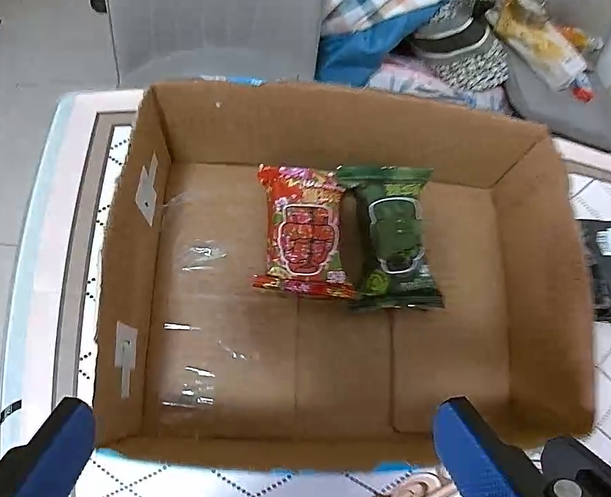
**Any idea how far the point at <0, 178> is from the cardboard box at <544, 292>? Measure in inches. Just the number.**
55.8

**For this photo, is the point at <171, 132> or the point at <263, 48> closer to the camera?**
point at <171, 132>

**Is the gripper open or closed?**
Wide open

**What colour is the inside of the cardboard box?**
The inside of the cardboard box is brown.

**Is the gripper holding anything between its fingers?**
No, there is nothing between the gripper's fingers.

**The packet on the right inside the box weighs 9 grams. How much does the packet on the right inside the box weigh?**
It weighs 9 grams.

